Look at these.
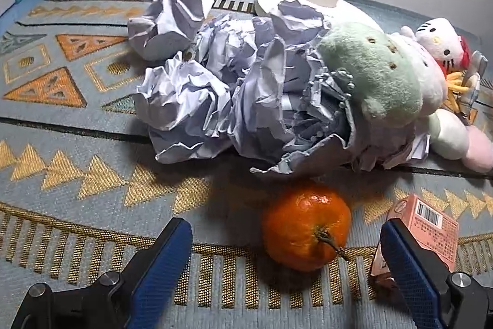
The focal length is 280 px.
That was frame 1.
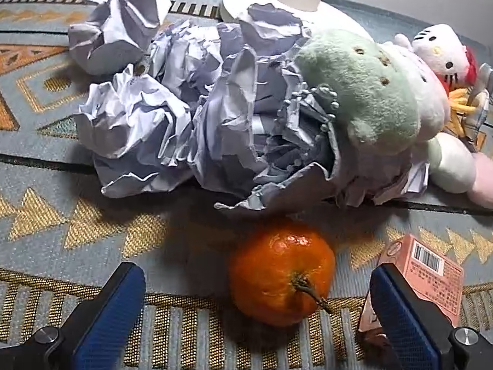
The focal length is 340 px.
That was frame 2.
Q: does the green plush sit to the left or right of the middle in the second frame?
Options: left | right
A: right
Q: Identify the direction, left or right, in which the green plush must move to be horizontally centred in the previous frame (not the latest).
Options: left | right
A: left
